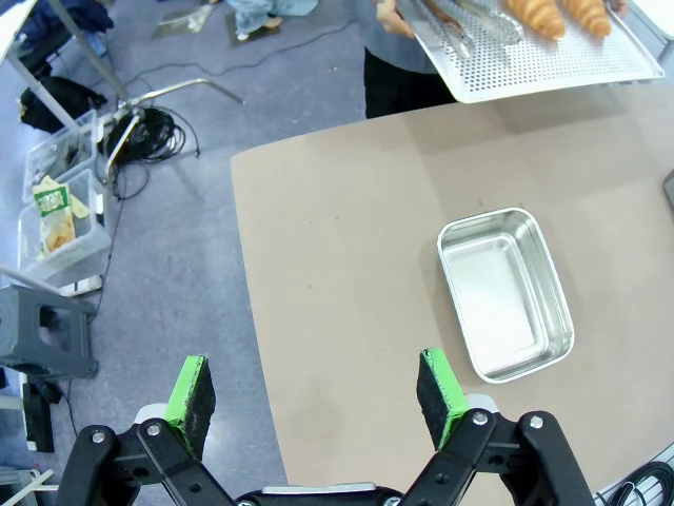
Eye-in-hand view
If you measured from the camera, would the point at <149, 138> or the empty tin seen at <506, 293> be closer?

the empty tin seen at <506, 293>

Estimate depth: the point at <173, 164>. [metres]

about 1.644 metres

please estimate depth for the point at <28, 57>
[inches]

about 54.8 inches

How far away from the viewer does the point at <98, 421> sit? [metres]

about 1.337 metres

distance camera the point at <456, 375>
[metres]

about 0.417 metres

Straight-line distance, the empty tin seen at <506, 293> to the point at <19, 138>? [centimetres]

about 309.6 centimetres

